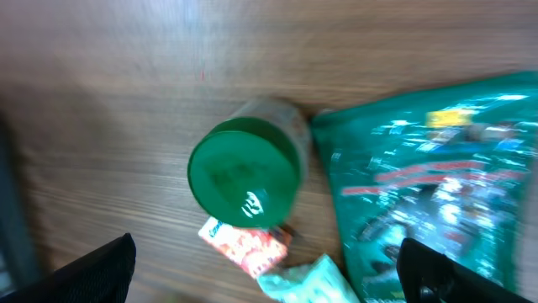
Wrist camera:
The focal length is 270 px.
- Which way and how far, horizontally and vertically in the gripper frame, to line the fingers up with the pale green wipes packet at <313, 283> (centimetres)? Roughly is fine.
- Shift 4 cm right and 13 cm down.
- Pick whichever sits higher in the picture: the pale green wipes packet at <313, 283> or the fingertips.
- In the picture, the fingertips appear higher than the pale green wipes packet at <313, 283>.
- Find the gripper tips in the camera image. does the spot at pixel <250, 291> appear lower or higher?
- The spot at pixel <250, 291> is lower in the camera image.
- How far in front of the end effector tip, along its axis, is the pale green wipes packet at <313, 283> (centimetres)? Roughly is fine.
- Estimated 10 cm.
